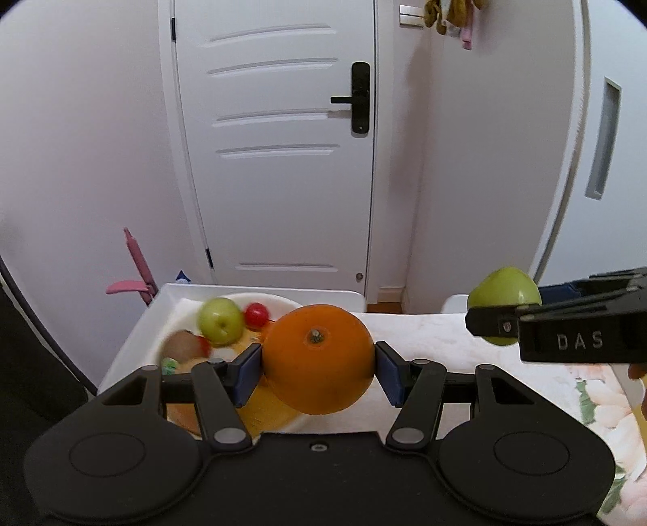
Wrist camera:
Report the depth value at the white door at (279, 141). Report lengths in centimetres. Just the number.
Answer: 105.9
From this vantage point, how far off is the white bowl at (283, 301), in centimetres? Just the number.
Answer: 35.6
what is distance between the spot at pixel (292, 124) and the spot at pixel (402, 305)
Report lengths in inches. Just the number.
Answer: 38.7
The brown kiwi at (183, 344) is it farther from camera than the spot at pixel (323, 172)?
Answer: No
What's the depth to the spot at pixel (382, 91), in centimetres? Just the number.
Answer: 90.3
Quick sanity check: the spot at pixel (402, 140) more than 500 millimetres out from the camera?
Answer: Yes
